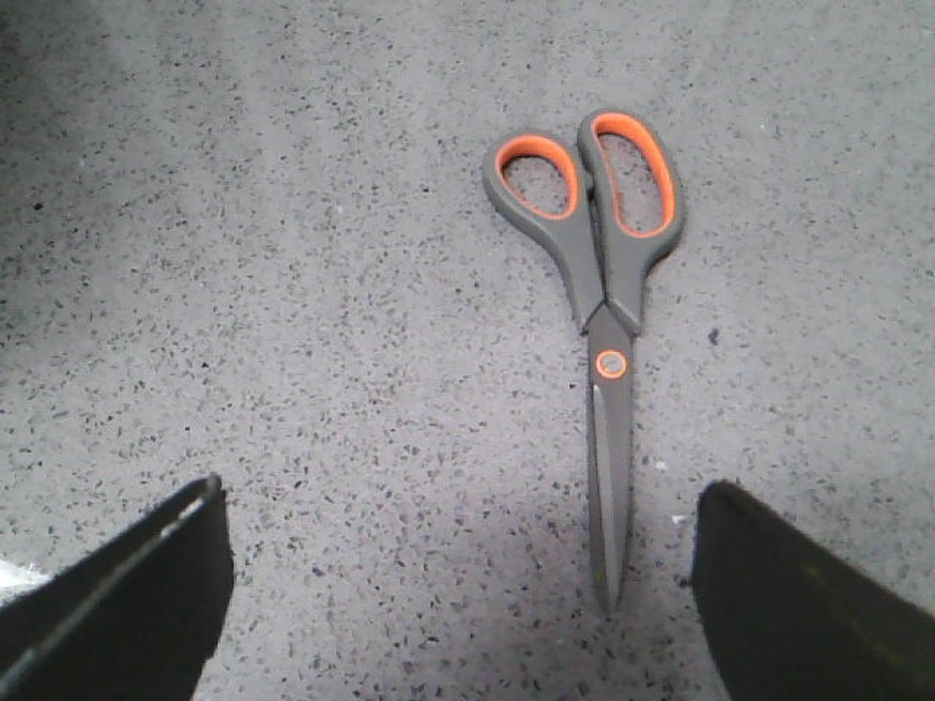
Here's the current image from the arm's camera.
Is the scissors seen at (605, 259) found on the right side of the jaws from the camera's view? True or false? true
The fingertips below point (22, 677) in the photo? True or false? False.
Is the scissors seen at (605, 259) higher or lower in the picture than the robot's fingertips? In the picture, the scissors seen at (605, 259) appears higher than the robot's fingertips.
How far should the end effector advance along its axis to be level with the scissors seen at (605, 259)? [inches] 6.5 in ahead.
